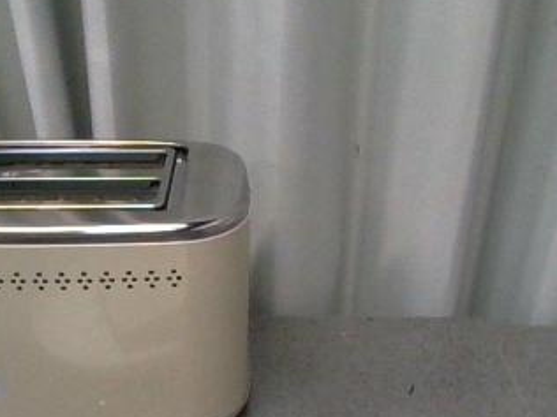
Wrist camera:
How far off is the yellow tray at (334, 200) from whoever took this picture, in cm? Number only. yellow tray not visible
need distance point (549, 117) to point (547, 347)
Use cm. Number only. 20.0
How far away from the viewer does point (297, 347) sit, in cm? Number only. 60.7
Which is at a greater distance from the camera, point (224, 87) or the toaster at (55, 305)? point (224, 87)
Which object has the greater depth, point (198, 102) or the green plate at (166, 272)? not in view
